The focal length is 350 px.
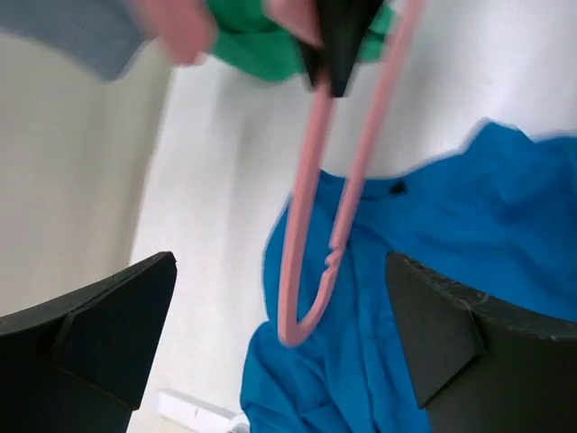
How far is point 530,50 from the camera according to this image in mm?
338

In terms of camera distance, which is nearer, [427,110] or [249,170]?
[427,110]

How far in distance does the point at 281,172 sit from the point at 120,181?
37.4 centimetres

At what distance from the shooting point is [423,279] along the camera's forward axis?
4.23 inches

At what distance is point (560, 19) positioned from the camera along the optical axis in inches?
12.95

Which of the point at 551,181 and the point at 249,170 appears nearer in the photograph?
the point at 551,181

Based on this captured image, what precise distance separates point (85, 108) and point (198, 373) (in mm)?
494

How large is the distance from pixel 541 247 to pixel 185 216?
19.35 inches

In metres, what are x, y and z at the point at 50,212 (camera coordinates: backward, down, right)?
(-0.586, -0.015, -0.403)

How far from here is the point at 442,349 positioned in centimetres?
9.4

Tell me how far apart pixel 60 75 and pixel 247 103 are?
32.4 centimetres

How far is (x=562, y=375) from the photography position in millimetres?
54

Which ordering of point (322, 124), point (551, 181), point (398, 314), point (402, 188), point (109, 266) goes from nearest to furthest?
1. point (398, 314)
2. point (322, 124)
3. point (551, 181)
4. point (402, 188)
5. point (109, 266)

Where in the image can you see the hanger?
[303,207]

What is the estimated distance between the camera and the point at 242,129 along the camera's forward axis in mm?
559

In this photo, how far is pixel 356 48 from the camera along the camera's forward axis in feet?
0.54

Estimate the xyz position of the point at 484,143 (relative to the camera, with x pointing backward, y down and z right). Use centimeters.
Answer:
(-32.6, -7.2, 18.0)

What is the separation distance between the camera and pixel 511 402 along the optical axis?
67 mm
